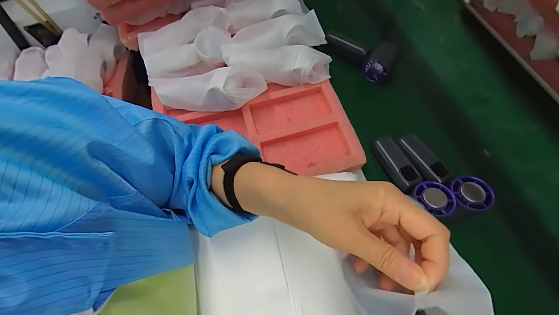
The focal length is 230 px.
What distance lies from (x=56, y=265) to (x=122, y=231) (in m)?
0.044

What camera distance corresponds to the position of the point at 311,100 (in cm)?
45.0

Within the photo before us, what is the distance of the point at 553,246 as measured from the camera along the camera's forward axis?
383 mm

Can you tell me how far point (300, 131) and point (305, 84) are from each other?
10.1 cm

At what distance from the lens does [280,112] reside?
1.468 feet

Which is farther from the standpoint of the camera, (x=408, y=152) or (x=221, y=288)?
(x=408, y=152)

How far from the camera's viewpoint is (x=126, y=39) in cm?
52.3

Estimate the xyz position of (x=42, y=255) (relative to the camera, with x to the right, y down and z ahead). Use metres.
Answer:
(-0.142, 0.058, 0.141)

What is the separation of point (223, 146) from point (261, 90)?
0.167 metres

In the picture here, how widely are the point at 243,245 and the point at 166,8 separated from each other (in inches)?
21.29

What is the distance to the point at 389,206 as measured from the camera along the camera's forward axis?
0.557 feet

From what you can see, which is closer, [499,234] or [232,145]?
[232,145]

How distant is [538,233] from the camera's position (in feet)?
1.298

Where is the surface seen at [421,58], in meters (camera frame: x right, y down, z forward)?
(0.310, -0.215, 0.511)

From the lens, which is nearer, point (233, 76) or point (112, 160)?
point (112, 160)

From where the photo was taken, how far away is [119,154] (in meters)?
0.195

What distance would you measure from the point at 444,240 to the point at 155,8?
660 millimetres

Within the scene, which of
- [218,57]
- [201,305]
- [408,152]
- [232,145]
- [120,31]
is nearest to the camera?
[232,145]

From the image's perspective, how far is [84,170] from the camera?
17.5 centimetres

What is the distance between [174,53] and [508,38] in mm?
681

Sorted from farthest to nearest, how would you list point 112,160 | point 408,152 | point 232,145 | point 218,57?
point 218,57, point 408,152, point 232,145, point 112,160

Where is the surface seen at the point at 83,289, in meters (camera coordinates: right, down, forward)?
(-0.128, 0.086, 0.154)

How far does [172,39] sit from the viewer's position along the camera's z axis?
468mm
